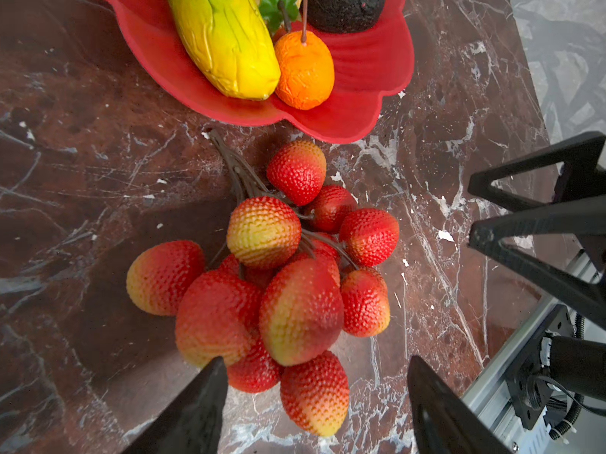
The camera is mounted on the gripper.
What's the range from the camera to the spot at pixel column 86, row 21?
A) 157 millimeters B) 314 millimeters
A)
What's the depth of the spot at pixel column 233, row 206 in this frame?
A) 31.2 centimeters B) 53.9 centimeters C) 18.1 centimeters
C)
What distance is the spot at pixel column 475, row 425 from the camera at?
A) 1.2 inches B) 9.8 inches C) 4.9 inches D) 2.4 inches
D)
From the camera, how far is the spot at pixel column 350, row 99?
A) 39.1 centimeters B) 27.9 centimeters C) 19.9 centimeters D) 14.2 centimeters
C)
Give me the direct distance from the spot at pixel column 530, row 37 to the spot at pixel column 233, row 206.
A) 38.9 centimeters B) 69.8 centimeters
B)
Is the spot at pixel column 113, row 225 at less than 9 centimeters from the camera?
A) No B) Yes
A)
